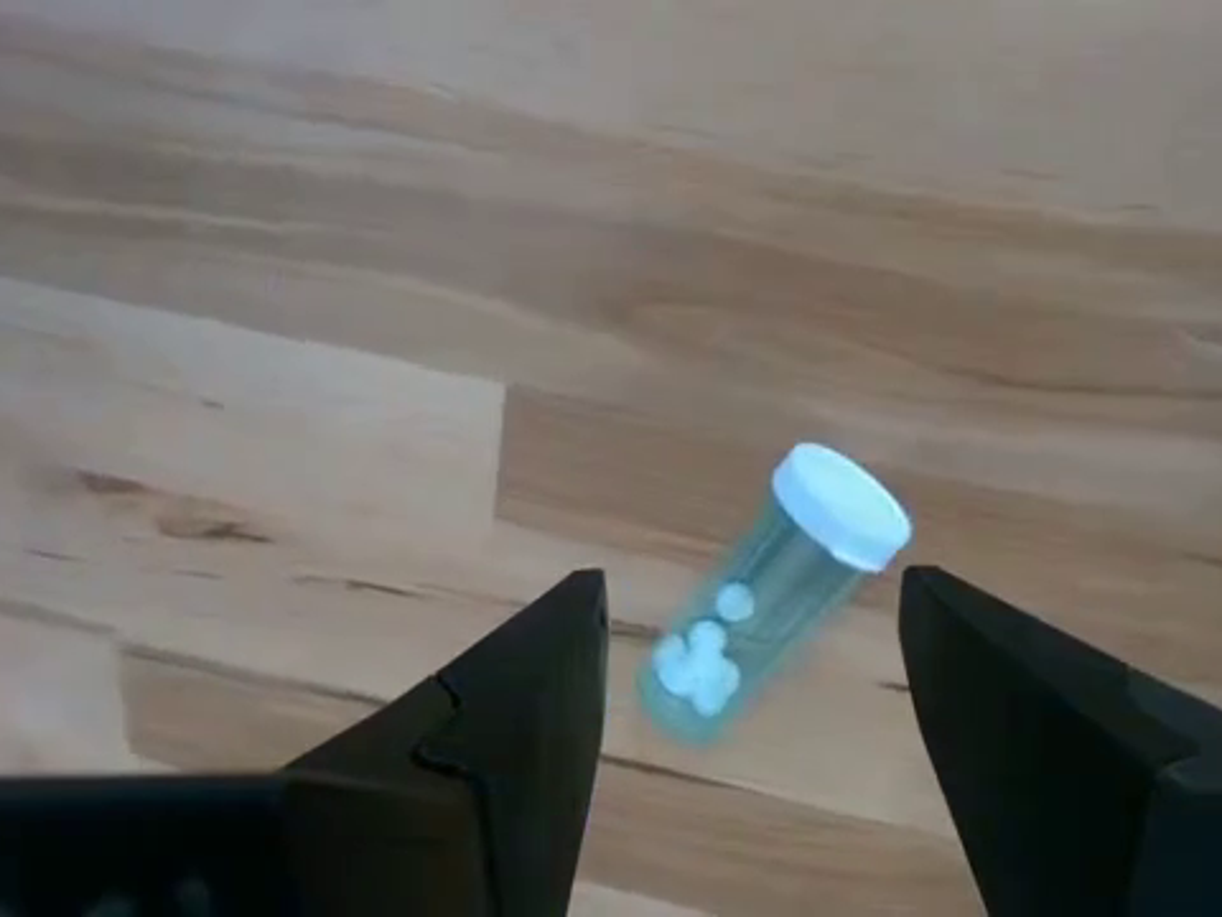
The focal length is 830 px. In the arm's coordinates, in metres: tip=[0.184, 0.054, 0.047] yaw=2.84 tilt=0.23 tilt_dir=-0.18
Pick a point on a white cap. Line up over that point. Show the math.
White cap: pixel (833, 497)
Where the gripper would land: (807, 465)
Gap right in the picture ≈ 0.005 m
Gap up in the picture ≈ -0.005 m
Picture right, in the arm's axes = (cos(yaw), sin(yaw)) = (cos(2.84), sin(2.84)) = (-0.955, 0.297)
Picture up, in the arm's axes = (-sin(yaw), cos(yaw)) = (-0.297, -0.955)
Move = gap right · picture right + gap up · picture up = 0.005 · (-0.955, 0.297) + (-0.005) · (-0.297, -0.955) = (-0.003, 0.006) m
New position = tip + move = (0.184, 0.054) + (-0.003, 0.006) = (0.181, 0.060) m
Length of the move = √((-0.003)² + 0.006²) = 0.007 m
Lined up before the move (within 0.02 m)? 0.007 < 0.02, so yes
